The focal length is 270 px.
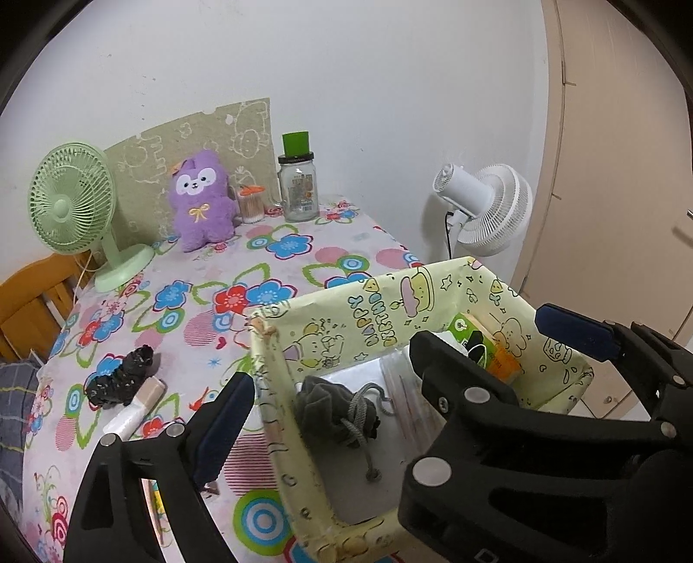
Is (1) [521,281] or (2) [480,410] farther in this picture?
(1) [521,281]

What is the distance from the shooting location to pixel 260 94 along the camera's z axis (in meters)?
0.44

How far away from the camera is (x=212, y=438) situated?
0.236 ft

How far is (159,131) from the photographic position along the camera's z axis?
390mm

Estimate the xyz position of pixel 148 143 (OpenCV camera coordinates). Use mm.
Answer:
(-456, -362, 393)

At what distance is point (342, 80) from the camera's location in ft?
1.57

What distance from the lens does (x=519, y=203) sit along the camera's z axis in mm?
531

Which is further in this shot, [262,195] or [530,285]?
[530,285]

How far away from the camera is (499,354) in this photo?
177mm

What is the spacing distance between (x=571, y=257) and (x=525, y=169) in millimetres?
399

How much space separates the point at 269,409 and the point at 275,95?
0.63 m

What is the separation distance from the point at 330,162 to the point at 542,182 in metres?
0.90

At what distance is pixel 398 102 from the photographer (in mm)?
551

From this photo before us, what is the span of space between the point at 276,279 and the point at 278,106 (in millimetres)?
433

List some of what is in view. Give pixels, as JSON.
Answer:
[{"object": "box", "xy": [277, 390]}]

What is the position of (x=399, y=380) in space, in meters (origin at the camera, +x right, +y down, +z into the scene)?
(0.044, 0.068, 0.226)

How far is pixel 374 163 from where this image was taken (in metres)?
0.65

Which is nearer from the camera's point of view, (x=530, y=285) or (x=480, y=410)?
(x=480, y=410)
